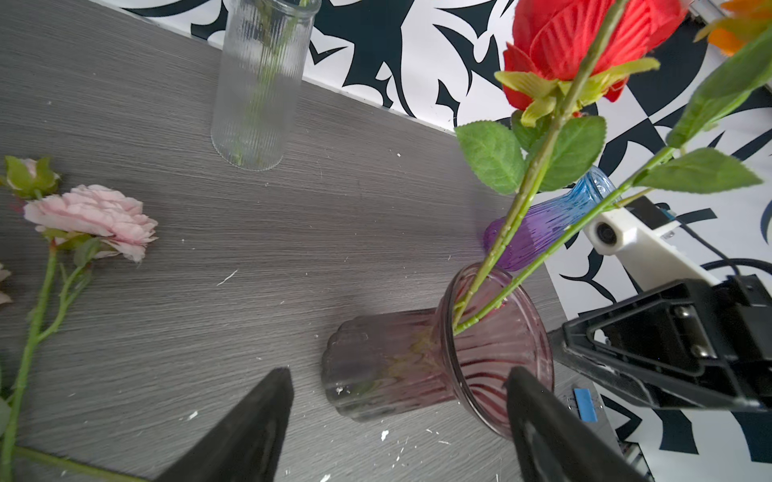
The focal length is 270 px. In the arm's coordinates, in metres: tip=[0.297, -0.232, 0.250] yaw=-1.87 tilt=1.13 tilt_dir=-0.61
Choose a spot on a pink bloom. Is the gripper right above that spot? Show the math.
Pink bloom: pixel (91, 217)
Spot straight below the gripper: (262, 406)
Error right in the picture ≈ -0.162 m
Error up in the picture ≈ 0.114 m
Picture right, in the arm's axes = (cos(yaw), sin(yaw)) = (cos(-1.87), sin(-1.87)) = (-0.295, -0.956)
Picture up, in the arm's axes = (-sin(yaw), cos(yaw)) = (0.956, -0.295)
Move = error right * picture right + error up * picture up = -0.162 * (-0.295, -0.956) + 0.114 * (0.956, -0.295) = (0.157, 0.121) m
New position = tip + move = (0.297, -0.232) + (0.157, 0.121) = (0.454, -0.111) m
Length of the move = sqrt(0.157^2 + 0.121^2) = 0.198 m
Lined up (within 0.02 m)? 0.198 >= 0.02, so no
